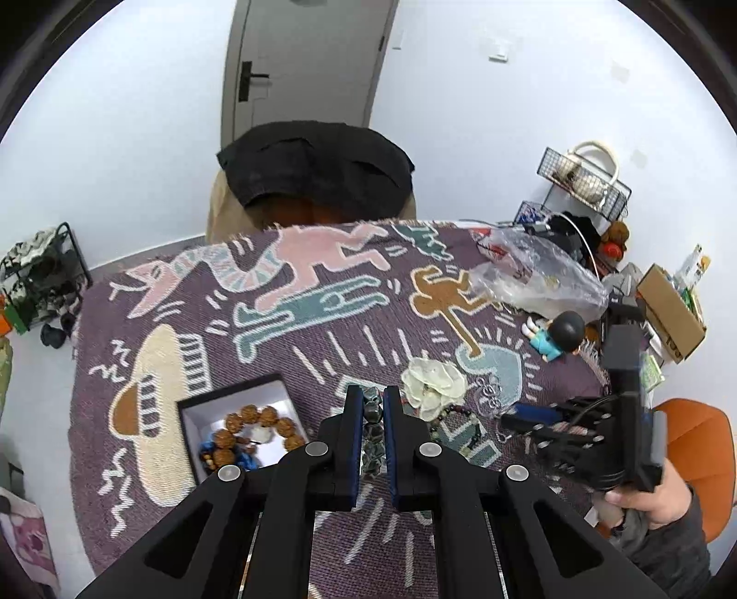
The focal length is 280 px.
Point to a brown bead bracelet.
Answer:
(260, 418)

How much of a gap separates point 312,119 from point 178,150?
2.559 feet

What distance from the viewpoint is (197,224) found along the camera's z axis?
1426 millimetres

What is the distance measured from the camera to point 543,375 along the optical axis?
37.4 centimetres

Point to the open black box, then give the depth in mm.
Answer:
(230, 395), 224 mm

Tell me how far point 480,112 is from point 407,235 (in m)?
0.818

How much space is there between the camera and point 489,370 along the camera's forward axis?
0.364 meters

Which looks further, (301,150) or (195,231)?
(195,231)

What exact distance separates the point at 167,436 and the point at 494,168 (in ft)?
3.934

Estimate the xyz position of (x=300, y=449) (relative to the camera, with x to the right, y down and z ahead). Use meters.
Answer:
(-0.022, 0.039, 0.078)

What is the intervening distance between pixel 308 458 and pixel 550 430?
0.233 m

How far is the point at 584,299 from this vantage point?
39.4cm

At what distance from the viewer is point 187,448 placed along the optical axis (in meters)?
0.180

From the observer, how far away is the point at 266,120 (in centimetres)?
118.2

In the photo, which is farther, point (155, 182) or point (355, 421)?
point (155, 182)

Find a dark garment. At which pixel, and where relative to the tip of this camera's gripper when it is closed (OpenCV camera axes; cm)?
[318, 170], offset (-12.1, -38.3, 45.5)

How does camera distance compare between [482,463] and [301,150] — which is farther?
[301,150]

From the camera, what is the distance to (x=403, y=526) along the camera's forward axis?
0.700 feet

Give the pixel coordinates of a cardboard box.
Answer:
[670,314]

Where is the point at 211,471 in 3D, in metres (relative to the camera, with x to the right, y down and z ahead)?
(-0.139, 0.132, 0.194)

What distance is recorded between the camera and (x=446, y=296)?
0.452 meters

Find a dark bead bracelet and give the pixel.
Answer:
(372, 414)
